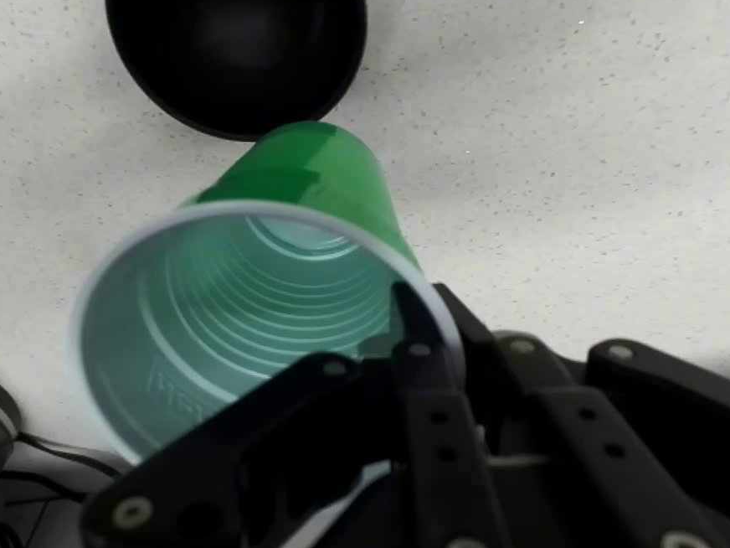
(1) From the camera, how far is the spot at (547, 407)?
A: 10.1 cm
B: 4.7 cm
Solution: A
(2) In terms of distance to the camera, which is greater: the spot at (430, 353) or the spot at (656, 226)?
A: the spot at (656, 226)
B: the spot at (430, 353)
Solution: A
(3) The spot at (547, 407) and the spot at (476, 22): distance?
A: 28.5 cm
B: 16.2 cm
Solution: A
